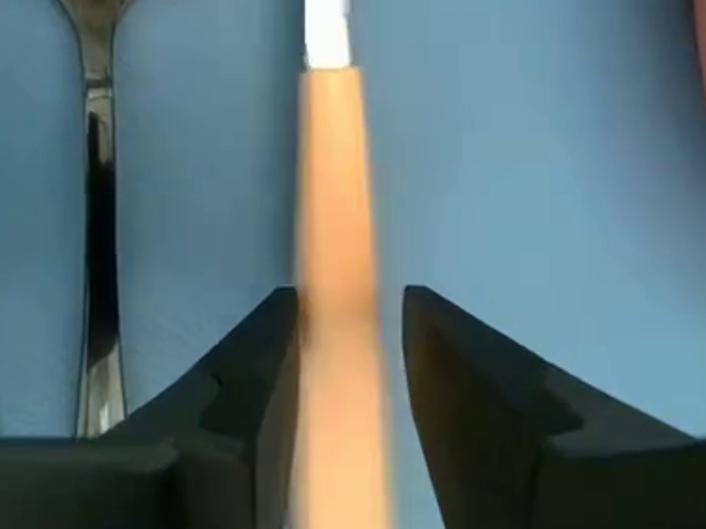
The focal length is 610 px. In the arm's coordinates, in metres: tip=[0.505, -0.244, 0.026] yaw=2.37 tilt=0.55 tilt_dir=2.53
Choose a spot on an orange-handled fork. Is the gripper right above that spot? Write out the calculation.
Orange-handled fork: at (337, 202)
Where the gripper would land: (339, 313)
Error right in the picture ≈ 0.002 m
Error up in the picture ≈ 0.020 m
Picture right, in the arm's axes = (cos(yaw), sin(yaw)) = (cos(2.37), sin(2.37)) = (-0.717, 0.697)
Picture up, in the arm's axes = (-sin(yaw), cos(yaw)) = (-0.697, -0.717)
Move = error right · picture right + error up · picture up = 0.002 · (-0.717, 0.697) + 0.020 · (-0.697, -0.717) = (-0.015, -0.013) m
Target = tip + move = (0.505, -0.244) + (-0.015, -0.013) = (0.490, -0.257) m
Distance to move = √((-0.015)² + (-0.013)²) = 0.01985 m
Lined up (within 0.02 m)? 0.01985 < 0.02, so yes
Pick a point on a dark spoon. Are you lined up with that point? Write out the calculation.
Dark spoon: at (93, 147)
Where the gripper would land: (339, 313)
Error right in the picture ≈ -0.037 m
Error up in the picture ≈ 0.031 m
Picture right, in the arm's axes = (cos(yaw), sin(yaw)) = (cos(2.37), sin(2.37)) = (-0.717, 0.697)
Picture up, in the arm's axes = (-sin(yaw), cos(yaw)) = (-0.697, -0.717)
Move = error right · picture right + error up · picture up = -0.037 · (-0.717, 0.697) + 0.031 · (-0.697, -0.717) = (0.005, -0.048) m
Target = tip + move = (0.505, -0.244) + (0.005, -0.048) = (0.510, -0.292) m
Distance to move = √(0.005² + (-0.048)²) = 0.048 m
Lined up (within 0.02 m)? 0.048 ≥ 0.02, so no
